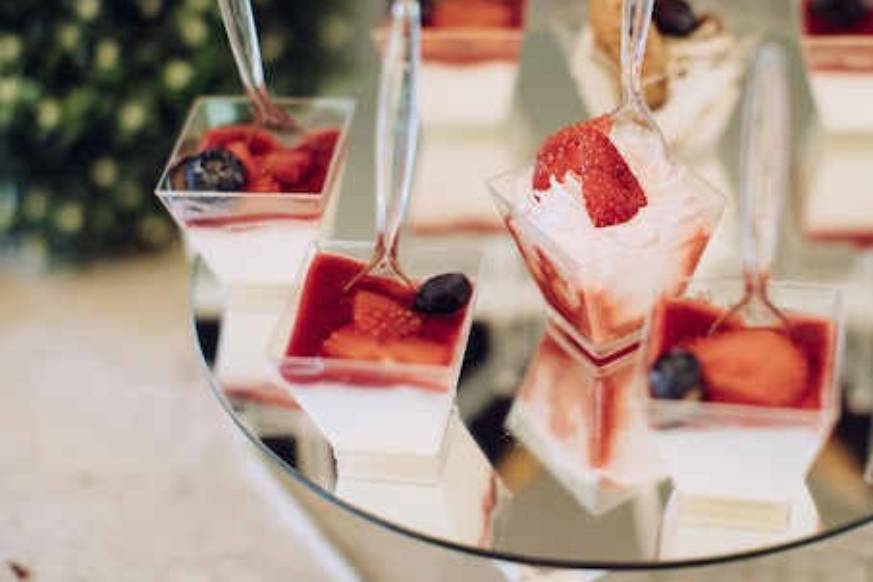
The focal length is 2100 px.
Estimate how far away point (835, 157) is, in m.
0.653
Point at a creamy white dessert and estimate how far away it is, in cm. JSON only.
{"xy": [611, 251], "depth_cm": 54.4}
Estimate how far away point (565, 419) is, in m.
0.558
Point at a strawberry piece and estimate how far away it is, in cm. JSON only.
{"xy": [752, 367], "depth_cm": 51.2}
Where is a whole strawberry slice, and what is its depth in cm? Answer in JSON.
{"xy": [590, 170], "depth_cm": 54.8}
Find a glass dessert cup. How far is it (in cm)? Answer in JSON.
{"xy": [750, 419], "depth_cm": 50.1}
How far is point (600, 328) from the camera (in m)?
0.558
